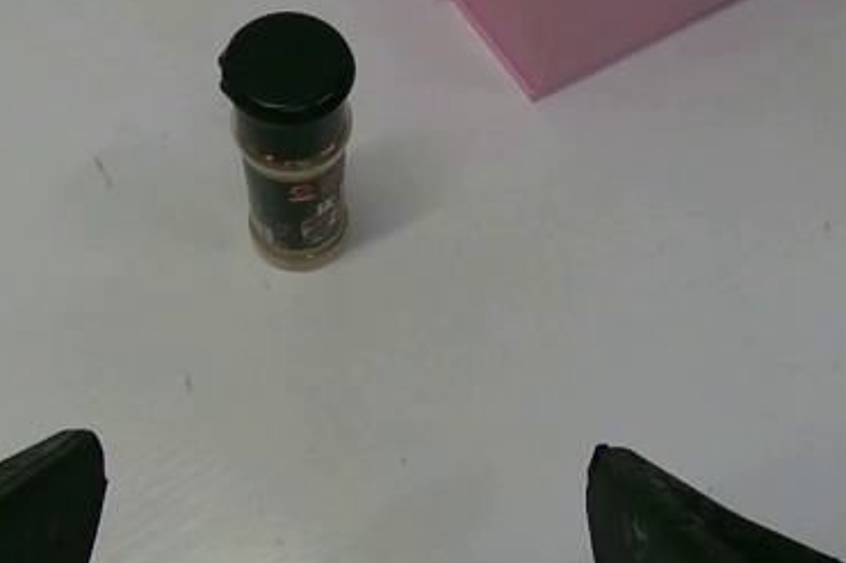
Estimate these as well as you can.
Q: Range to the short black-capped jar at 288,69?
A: 26.9 centimetres.
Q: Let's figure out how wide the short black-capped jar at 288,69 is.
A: 3.5 centimetres.
